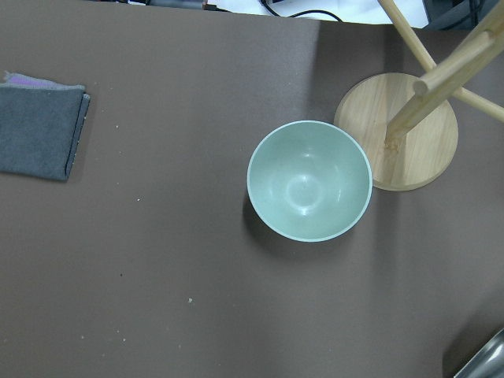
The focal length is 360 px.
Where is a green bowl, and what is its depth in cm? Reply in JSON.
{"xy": [310, 177], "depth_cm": 44.0}
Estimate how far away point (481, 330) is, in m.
0.41
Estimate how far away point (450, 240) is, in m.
0.43
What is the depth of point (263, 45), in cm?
48.9
